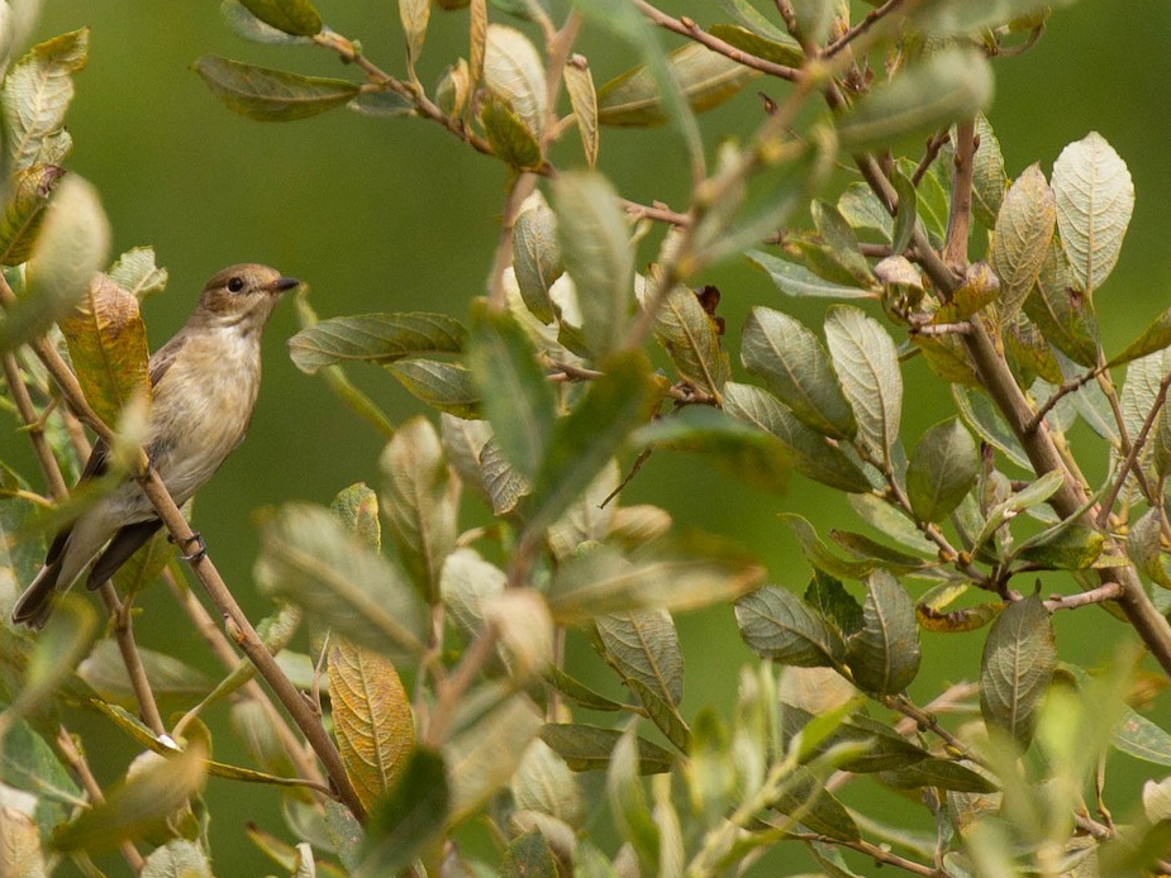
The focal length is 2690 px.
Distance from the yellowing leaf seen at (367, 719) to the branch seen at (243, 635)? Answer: About 7.6 cm.
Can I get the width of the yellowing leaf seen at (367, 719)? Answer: About 2.4 cm.
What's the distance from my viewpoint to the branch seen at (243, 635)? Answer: About 86.7 cm.
